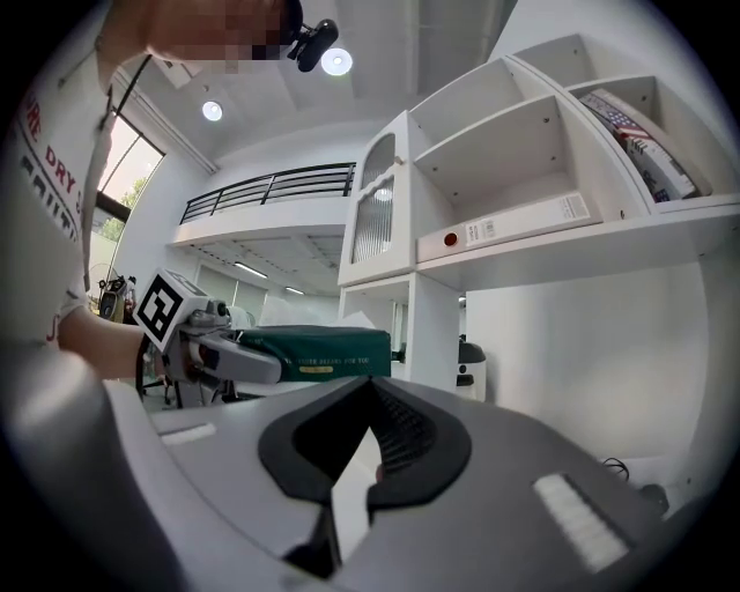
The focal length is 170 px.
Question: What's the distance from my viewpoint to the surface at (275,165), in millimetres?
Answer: Approximately 2847 millimetres.

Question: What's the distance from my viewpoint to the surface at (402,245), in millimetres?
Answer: Approximately 365 millimetres.

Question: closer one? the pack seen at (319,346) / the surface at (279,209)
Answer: The pack seen at (319,346).

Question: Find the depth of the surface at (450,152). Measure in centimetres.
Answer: Approximately 35.2 centimetres.

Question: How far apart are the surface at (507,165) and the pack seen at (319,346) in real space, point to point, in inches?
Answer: Approximately 23.6 inches.

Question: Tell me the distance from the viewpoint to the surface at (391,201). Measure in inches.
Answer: Approximately 17.1 inches.

